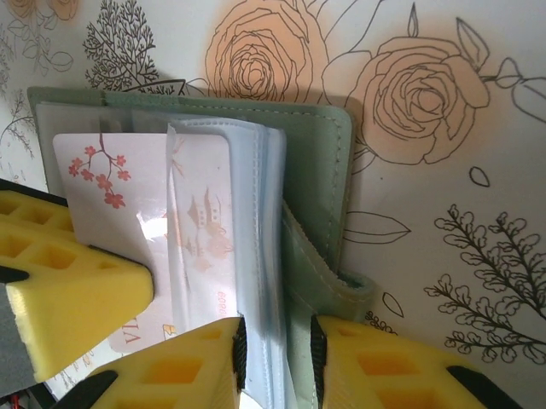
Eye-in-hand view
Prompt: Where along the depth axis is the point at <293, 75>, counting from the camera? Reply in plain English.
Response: Estimated at 8.4 cm.

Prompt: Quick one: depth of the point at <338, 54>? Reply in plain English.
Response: It's 7.6 cm away.

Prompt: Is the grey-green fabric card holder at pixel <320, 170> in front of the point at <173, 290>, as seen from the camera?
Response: yes

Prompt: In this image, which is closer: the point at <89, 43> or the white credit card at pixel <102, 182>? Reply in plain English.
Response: Closer: the white credit card at pixel <102, 182>

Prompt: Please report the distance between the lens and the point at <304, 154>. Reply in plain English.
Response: It's about 8.4 cm away.

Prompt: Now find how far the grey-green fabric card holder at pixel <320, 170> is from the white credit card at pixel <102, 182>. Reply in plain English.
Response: Around 6.7 cm, point to point.

